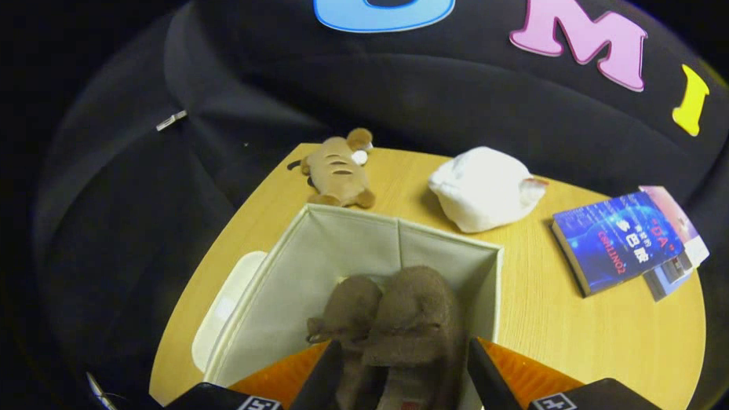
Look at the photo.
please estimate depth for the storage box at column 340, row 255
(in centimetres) 29.1 cm
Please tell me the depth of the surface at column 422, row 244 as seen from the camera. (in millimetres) 224 mm
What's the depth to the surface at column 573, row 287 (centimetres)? 28.6 cm
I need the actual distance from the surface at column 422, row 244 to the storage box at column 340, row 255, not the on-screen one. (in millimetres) 108 mm
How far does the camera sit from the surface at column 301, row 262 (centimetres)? 24.7 cm
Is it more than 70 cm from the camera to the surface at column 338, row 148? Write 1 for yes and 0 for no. 0
